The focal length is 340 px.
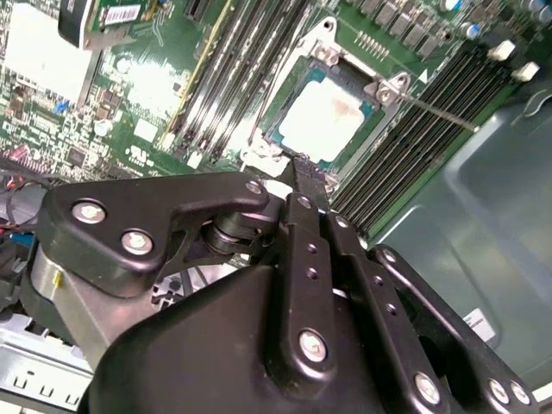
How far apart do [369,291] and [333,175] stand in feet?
0.525

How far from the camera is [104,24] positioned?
0.463ft

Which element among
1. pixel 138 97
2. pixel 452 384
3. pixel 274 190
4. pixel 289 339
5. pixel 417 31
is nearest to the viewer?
pixel 289 339

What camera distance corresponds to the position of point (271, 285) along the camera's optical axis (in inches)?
3.26

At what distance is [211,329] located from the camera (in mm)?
64

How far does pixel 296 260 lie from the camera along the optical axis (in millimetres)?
85

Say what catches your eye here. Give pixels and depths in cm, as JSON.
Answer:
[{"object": "small flat square silvery-white-topped cpu", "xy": [323, 120], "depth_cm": 21.3}]

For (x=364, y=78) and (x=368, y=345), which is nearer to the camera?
(x=368, y=345)

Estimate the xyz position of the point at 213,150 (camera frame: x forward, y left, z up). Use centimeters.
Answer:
(22.9, 4.1, 3.7)

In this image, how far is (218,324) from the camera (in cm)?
6.5

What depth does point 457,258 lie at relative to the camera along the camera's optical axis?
19.2 centimetres

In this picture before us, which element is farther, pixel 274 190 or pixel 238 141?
pixel 238 141

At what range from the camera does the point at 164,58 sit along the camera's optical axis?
205mm

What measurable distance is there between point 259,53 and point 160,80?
0.064 metres

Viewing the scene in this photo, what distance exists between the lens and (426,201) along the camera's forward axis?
0.237 meters

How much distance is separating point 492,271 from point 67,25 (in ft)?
0.723

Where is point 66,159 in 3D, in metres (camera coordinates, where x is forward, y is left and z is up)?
(0.242, 0.148, 0.033)
